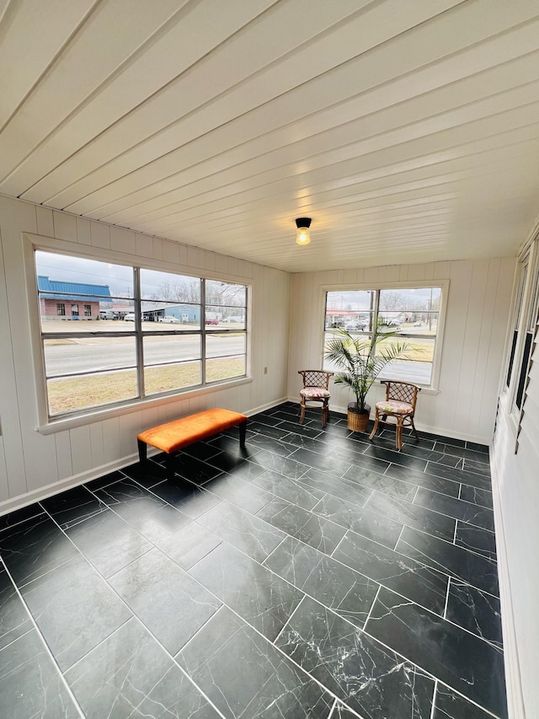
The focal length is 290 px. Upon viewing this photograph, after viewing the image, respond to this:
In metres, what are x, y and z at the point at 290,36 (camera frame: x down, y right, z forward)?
(-0.89, 0.06, 0.80)

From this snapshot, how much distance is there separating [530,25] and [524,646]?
2.12 metres

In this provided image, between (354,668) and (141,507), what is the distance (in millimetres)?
1768

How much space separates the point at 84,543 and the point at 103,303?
196 cm

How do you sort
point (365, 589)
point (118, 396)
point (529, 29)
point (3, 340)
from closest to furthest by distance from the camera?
point (529, 29)
point (365, 589)
point (3, 340)
point (118, 396)

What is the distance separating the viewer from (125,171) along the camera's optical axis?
5.38ft

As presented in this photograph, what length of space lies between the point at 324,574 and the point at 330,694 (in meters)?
0.58

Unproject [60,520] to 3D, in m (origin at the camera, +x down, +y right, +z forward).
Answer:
(1.20, -1.57, 2.17)

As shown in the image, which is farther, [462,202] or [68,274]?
[68,274]

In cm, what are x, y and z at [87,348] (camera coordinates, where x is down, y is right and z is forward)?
(-10, -167, 266)

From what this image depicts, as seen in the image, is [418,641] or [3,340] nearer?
[418,641]

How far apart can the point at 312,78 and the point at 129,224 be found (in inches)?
89.0

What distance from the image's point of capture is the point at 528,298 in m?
2.52

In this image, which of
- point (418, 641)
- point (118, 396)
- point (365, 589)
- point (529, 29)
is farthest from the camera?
point (118, 396)

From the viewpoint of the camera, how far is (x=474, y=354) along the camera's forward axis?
3.71 m

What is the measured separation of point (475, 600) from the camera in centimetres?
164

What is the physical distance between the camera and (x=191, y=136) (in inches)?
50.9

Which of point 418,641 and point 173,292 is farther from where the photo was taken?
point 173,292

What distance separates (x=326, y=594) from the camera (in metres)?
1.66

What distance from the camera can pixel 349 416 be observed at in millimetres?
4137

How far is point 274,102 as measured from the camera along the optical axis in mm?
1062

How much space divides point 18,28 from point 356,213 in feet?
6.40

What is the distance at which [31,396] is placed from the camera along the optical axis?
2.30 m
